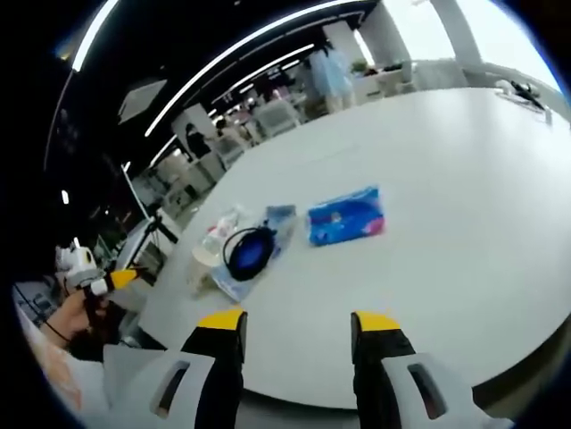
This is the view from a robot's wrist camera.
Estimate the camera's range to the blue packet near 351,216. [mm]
308 mm.
